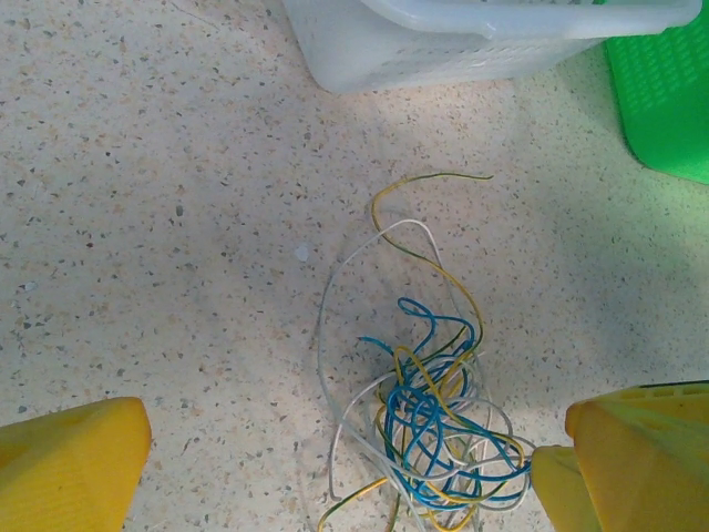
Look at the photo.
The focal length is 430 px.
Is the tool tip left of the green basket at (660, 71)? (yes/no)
yes
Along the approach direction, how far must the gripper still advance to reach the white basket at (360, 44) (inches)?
6.2 in
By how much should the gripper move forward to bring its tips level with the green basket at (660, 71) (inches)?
12.0 in
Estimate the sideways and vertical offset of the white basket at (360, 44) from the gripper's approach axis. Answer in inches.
0.1 in to the left and 2.9 in up
